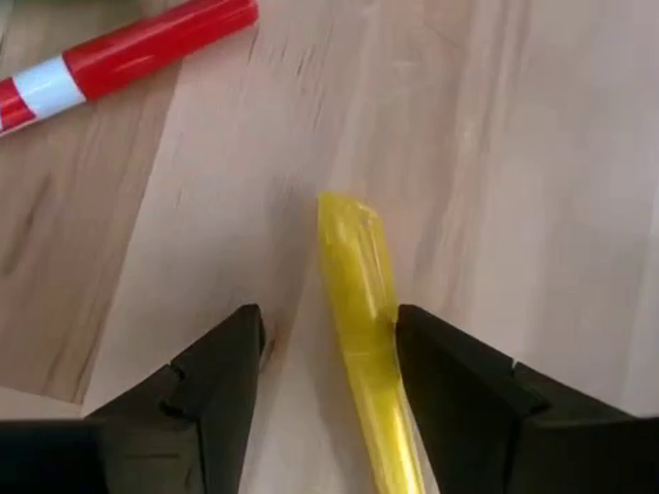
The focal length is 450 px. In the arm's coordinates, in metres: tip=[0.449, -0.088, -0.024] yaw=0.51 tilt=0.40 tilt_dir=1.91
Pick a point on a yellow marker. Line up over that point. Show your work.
Yellow marker: at (361, 319)
Where the gripper would land: (333, 323)
Error right in the image ≈ 0.003 m
Error up in the image ≈ 0.003 m
Image right, in the arm's axes = (cos(yaw), sin(yaw)) = (cos(0.51), sin(0.51)) = (0.873, 0.488)
Image up, in the arm's axes = (-sin(yaw), cos(yaw)) = (-0.488, 0.873)
Move = error right × image right + error up × image up = 0.003 × (0.873, 0.488) + 0.003 × (-0.488, 0.873) = (0.001, 0.004) m
Goal = tip + move = (0.449, -0.088) + (0.001, 0.004) = (0.450, -0.084) m
Distance to move = √(0.001² + 0.004²) = 0.004 m
Lined up before moving (within 0.02 m)? 0.004 < 0.02, so yes
